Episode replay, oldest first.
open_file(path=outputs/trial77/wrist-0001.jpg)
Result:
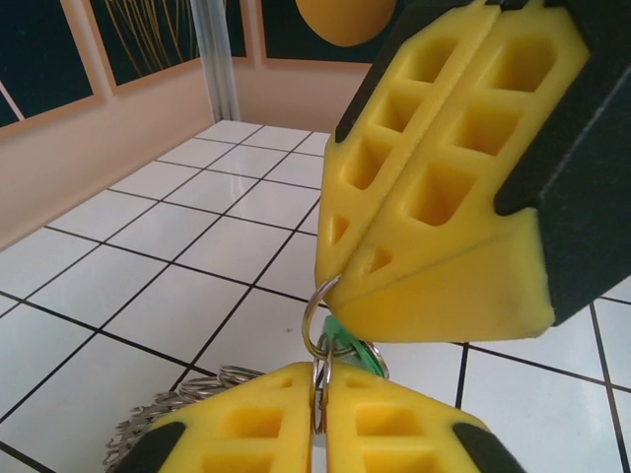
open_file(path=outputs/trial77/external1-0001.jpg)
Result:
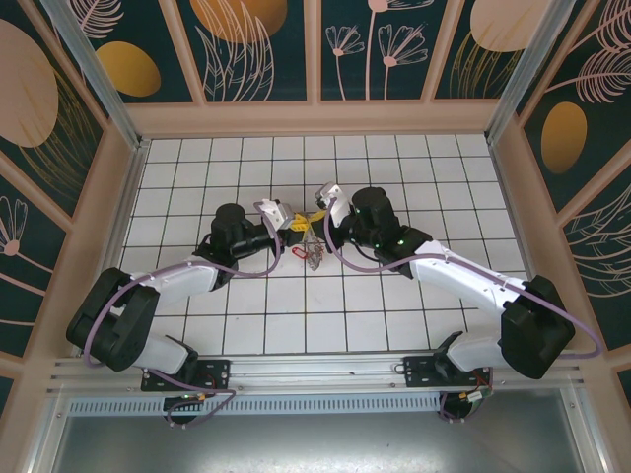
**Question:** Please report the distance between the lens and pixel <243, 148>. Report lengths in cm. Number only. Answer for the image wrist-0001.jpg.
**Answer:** 65.6

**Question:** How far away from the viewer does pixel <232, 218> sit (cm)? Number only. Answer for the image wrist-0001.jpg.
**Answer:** 47.9

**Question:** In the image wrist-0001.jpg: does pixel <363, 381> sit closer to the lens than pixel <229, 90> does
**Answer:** yes

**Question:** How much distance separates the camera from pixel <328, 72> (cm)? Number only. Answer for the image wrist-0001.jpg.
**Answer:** 69.4

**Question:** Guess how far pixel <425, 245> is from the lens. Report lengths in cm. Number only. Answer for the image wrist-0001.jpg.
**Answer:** 6.4

